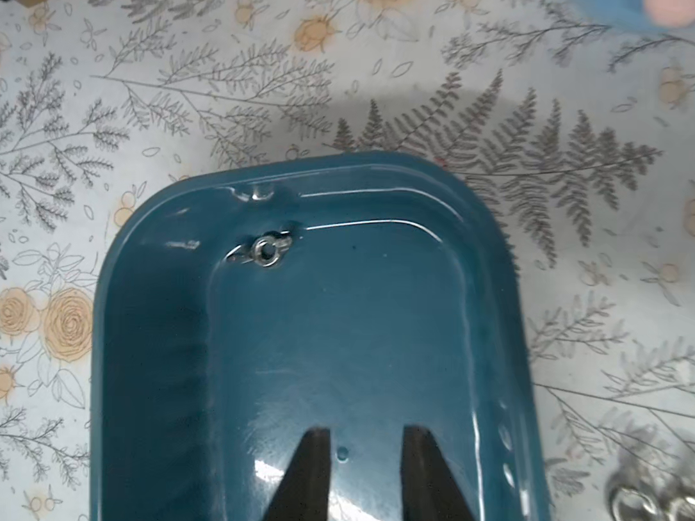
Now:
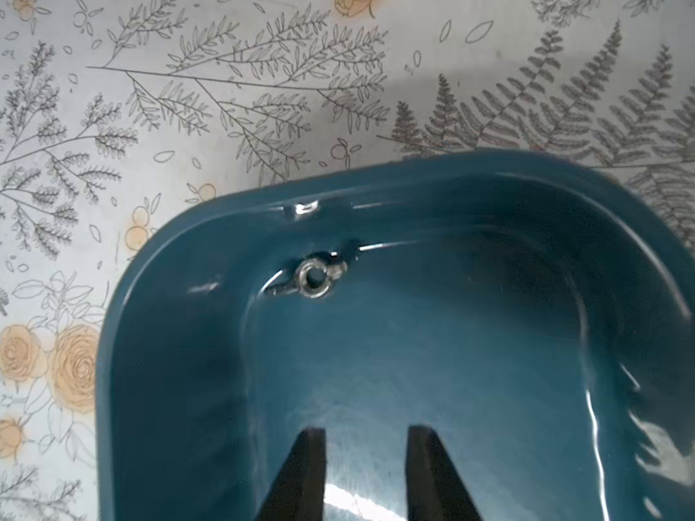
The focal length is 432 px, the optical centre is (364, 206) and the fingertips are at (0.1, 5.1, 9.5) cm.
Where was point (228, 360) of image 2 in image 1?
[195, 313]
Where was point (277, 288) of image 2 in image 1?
[236, 256]
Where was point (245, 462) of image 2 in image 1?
[203, 396]
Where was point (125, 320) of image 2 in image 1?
[116, 275]
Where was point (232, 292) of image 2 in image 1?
[201, 259]
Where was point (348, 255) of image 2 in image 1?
[294, 233]
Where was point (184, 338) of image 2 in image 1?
[161, 292]
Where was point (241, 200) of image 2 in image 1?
[212, 179]
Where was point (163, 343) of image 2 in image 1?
[144, 295]
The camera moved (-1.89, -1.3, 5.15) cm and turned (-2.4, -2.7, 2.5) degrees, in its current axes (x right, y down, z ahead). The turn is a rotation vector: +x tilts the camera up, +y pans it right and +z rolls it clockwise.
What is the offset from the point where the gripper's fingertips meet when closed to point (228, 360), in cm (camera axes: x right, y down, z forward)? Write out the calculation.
Match in image 1: (195, 313)
Lens distortion: small
Without the rotation = (195, 313) rotated by (2.4, 2.7, -2.5) degrees = (224, 299)
Parallax in y = 299 - 360 = -61 px
Pixels from centre = 299 - 206 = 93 px
Depth = (focal length × move down - pixels from centre × move ahead) / parallax = (432 × (-1.3) - 93 × 5.15) / (-61) = (-561.6 - 478.95) / (-61) = -1040.55 / (-61) = 17.1 cm
Right of the camera ≈ -5.4 cm
Down from the camera ≈ 5.6 cm
Offset = (right, down, depth) - fingertips = (-5.4, 5.6, 17.1) - (0.1, 5.1, 9.5) = (-5.5, 0.5, 7.6) cm
Between the fingers? no
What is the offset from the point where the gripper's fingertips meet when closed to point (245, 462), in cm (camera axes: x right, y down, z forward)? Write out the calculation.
Match in image 1: (203, 396)
Lens distortion: small
Without the rotation = (203, 396) rotated by (2.4, 2.7, -2.5) degrees = (236, 378)
Parallax in y = 378 - 462 = -84 px
Pixels from centre = 378 - 206 = 172 px
Depth = (focal length × move down - pixels from centre × move ahead) / parallax = (432 × (-1.3) - 172 × 5.15) / (-84) = (-561.6 - 885.8) / (-84) = -1447.4 / (-84) = 17.2 cm
Right of the camera ≈ -4.8 cm
Down from the camera ≈ 9.5 cm
Offset = (right, down, depth) - fingertips = (-4.8, 9.5, 17.2) - (0.1, 5.1, 9.5) = (-4.9, 4.4, 7.7) cm
Between the fingers? no
